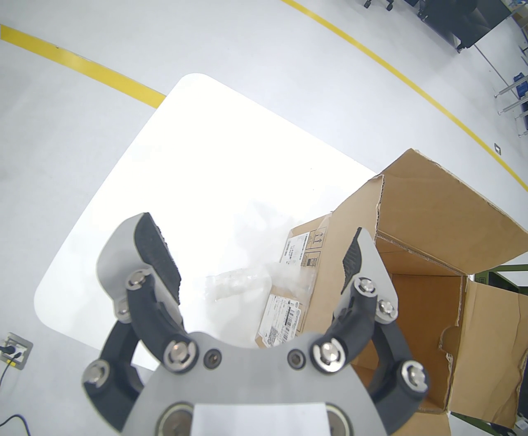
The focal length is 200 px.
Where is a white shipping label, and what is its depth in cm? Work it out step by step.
Pixel: (295, 245)
Opposite edges: (289, 264), (298, 235)
Apparent size = √((298 − 289)² + (264 − 235)²) = 30 px
True size ≈ 5.9 cm
Distance = focal length × true size ÷ apparent size = 200 × 5.9 ÷ 30 = 39.3 cm
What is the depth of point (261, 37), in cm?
133.6
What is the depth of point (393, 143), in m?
1.501
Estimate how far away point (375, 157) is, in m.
1.421
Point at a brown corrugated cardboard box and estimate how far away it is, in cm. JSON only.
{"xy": [435, 232], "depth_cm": 28.6}
